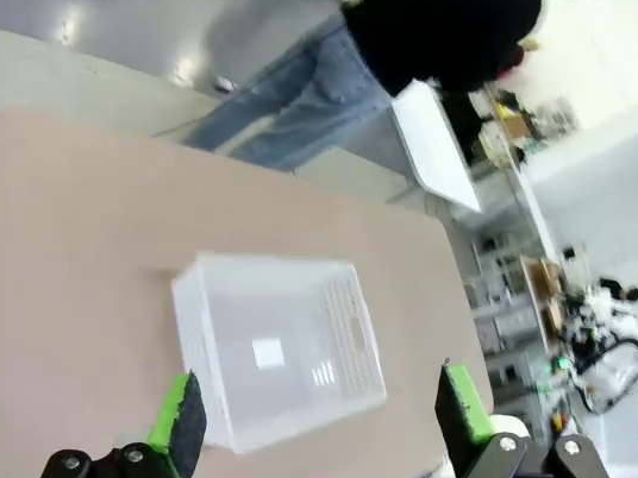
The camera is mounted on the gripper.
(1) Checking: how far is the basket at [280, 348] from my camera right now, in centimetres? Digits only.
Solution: 57.6
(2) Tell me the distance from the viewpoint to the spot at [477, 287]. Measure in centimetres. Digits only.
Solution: 349.5
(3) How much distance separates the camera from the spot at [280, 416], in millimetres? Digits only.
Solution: 526
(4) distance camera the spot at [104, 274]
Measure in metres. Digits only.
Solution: 0.423
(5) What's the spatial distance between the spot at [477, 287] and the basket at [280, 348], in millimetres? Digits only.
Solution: 3252
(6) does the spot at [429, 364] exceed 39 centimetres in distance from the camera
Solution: Yes
